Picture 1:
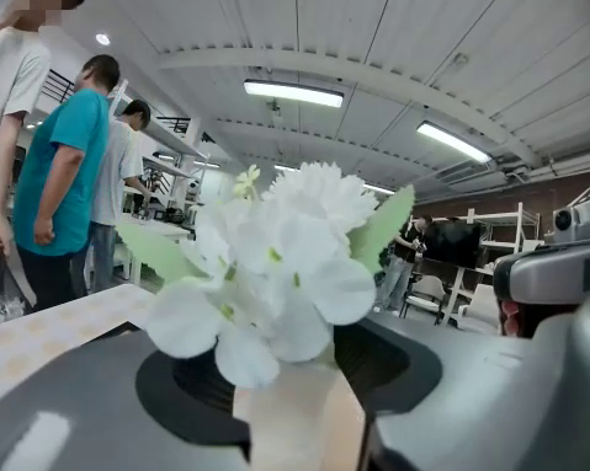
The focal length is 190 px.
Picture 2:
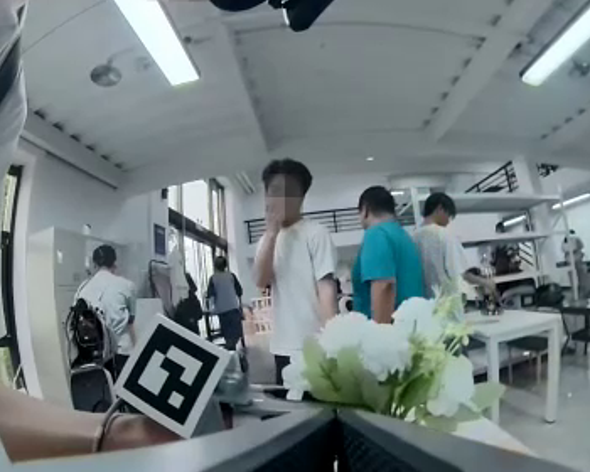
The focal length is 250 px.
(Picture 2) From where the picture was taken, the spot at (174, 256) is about 11 ft away.
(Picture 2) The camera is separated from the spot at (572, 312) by 5 ft.
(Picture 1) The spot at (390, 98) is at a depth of 6 ft.
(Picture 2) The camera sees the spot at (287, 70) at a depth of 7 ft.
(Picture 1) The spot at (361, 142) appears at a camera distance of 11 ft.
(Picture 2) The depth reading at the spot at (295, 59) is 6 ft.
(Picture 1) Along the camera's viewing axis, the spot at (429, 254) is 11 ft out.
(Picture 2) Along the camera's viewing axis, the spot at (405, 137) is 10 ft out.
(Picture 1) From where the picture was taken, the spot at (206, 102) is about 10 ft away.
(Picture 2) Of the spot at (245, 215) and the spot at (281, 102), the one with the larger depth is the spot at (245, 215).
